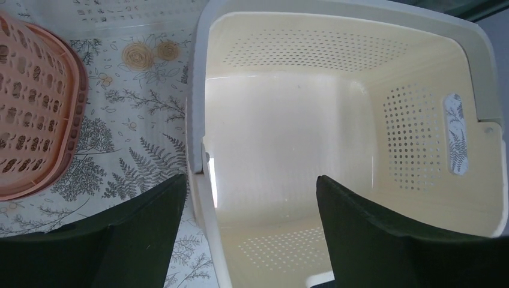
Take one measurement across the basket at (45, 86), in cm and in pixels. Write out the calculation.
Actual size: about 18.3 cm
Edge pixels: (43, 30), (43, 188)
Apparent size = 188 - 30 = 158 px
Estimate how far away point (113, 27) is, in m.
0.34
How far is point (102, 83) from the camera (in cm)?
33.1
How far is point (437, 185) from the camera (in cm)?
38.8
